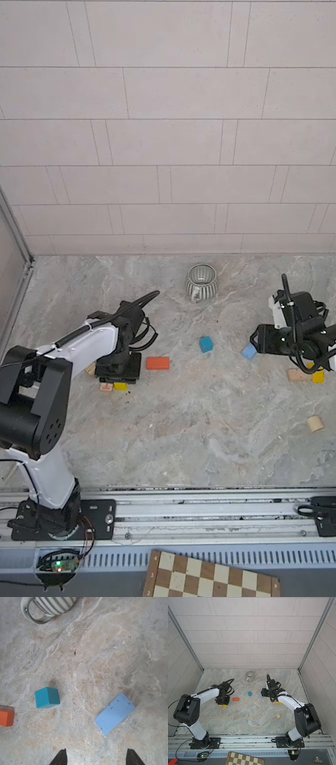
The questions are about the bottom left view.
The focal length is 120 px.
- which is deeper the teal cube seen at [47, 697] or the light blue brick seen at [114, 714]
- I'd go with the teal cube.
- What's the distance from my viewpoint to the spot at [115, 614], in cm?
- Looks like 21.4 cm.
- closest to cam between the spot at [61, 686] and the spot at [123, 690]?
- The spot at [123, 690], I think.
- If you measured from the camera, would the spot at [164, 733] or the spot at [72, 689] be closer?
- The nearer one is the spot at [164, 733].
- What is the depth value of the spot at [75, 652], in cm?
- That's 23.7 cm.
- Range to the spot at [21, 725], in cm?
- Depth: 26.6 cm.
